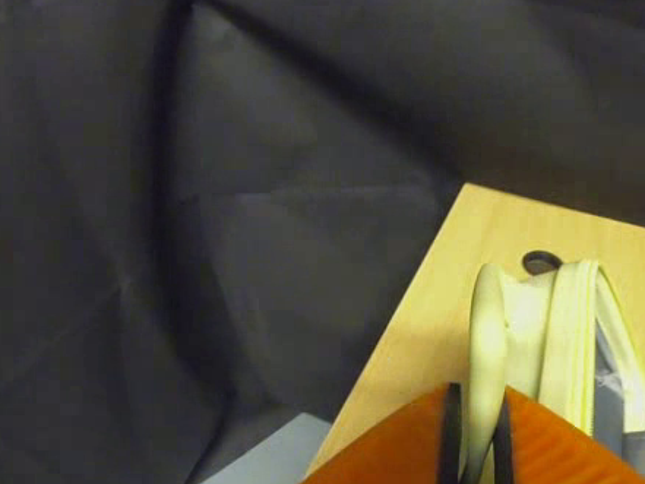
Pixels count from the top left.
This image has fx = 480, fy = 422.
From where this photo was taken, how far away is the point at [106, 98]? No need to be exact.
Answer: 21 inches
Need depth of the point at [544, 455] from the camera. No need to be exact.
Answer: 4 inches
Find which of the point at [400, 2] and the point at [107, 369] lies farther from the camera.
Answer: The point at [107, 369]
